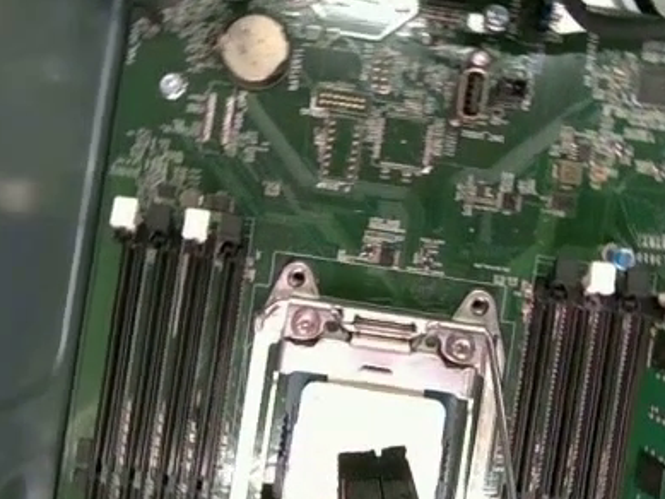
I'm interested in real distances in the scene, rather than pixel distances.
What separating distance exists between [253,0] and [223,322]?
0.098 m

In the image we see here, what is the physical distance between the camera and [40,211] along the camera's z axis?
172mm

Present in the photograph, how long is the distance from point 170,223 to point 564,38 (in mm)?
131

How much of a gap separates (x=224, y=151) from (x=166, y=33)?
0.041 m

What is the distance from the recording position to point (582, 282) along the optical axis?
19.5 centimetres

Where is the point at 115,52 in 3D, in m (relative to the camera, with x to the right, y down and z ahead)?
(-0.065, -0.059, 0.200)

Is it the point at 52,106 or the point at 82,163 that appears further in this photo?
the point at 82,163

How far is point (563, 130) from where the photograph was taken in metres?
0.205

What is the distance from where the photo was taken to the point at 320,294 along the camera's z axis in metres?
0.208

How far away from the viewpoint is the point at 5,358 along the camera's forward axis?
0.550 feet

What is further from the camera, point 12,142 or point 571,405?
point 571,405

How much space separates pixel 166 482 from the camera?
209 millimetres

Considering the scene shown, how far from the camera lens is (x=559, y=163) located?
0.667 ft

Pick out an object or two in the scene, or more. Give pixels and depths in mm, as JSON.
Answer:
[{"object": "lever", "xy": [501, 426], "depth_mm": 207}, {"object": "cpu cover", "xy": [373, 337], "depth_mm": 202}]

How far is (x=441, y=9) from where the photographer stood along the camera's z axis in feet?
0.666

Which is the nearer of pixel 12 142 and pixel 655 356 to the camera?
pixel 12 142

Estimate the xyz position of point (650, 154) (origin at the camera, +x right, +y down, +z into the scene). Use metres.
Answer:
(0.097, -0.029, 0.205)

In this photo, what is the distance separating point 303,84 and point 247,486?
12.3cm
